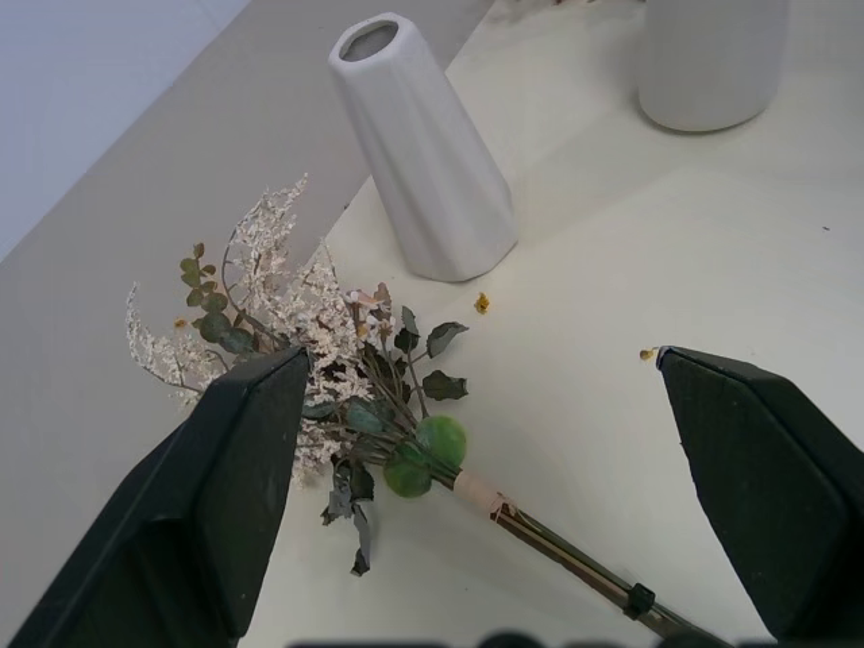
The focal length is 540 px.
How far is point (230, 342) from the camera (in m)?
0.285
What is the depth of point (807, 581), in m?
0.065
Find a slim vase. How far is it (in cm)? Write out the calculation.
Location: (439, 181)
Endpoints: (371, 168), (474, 127)
Apparent size = sqrt((474 - 371)^2 + (168 - 127)^2) = 111 px
True size ≈ 5.8 cm
Distance from the camera = focal length * true size / apparent size = 540 * 5.8 / 111 = 28.2 cm
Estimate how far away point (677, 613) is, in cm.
21.3
